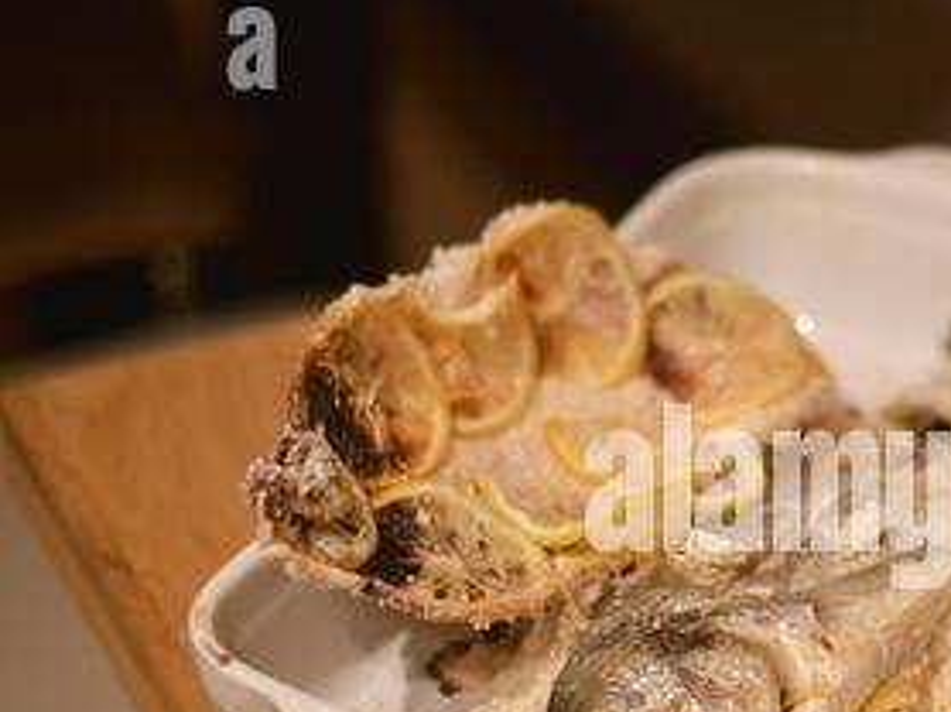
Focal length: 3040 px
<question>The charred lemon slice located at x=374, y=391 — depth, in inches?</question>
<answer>I'd say 35.0 inches.</answer>
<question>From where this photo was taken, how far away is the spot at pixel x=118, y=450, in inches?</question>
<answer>39.7 inches, roughly.</answer>
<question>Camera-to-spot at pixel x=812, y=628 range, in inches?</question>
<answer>Roughly 33.0 inches from the viewpoint.</answer>
